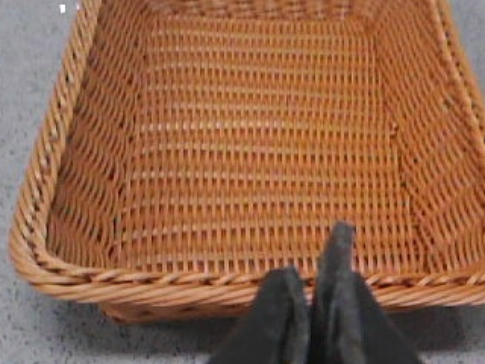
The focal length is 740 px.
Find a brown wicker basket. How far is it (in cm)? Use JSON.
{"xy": [264, 87], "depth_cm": 51.6}
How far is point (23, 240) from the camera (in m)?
0.325
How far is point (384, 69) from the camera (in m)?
0.537
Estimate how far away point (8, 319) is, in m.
0.372
